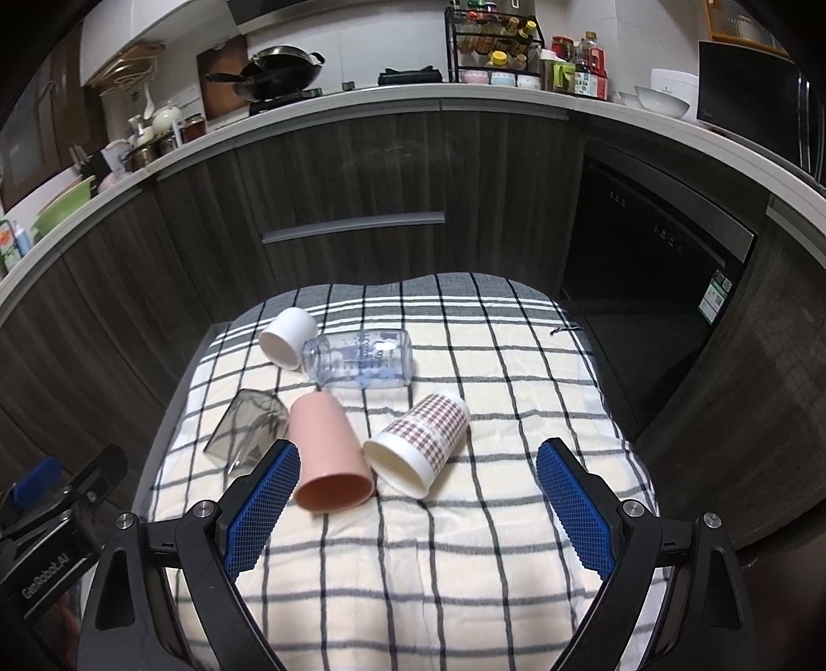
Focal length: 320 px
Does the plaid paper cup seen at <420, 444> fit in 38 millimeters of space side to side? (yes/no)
No

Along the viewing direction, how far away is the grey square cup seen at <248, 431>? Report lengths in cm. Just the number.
29.7

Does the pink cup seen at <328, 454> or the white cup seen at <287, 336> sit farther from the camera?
white cup

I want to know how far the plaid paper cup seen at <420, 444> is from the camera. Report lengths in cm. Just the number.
26.2

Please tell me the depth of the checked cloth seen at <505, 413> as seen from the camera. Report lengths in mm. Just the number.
350

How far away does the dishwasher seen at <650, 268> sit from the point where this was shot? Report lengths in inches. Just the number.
20.5

